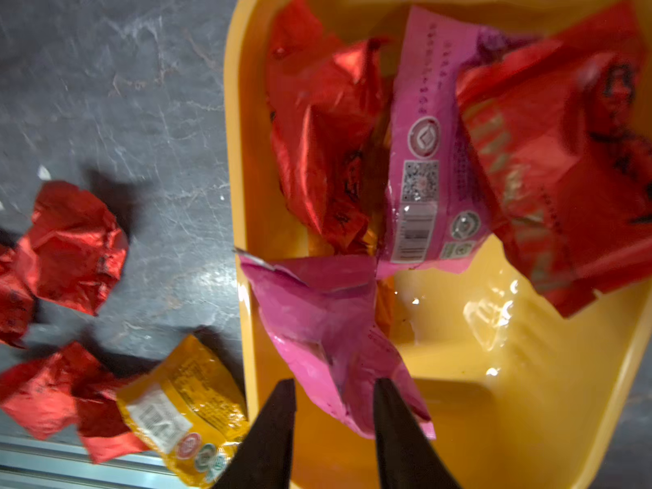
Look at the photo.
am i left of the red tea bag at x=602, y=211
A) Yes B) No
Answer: A
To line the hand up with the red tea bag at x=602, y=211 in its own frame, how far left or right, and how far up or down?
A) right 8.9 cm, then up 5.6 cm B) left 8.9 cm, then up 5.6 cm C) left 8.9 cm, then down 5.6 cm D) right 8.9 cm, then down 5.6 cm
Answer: A
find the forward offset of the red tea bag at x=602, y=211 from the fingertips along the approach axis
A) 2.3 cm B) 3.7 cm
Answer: A
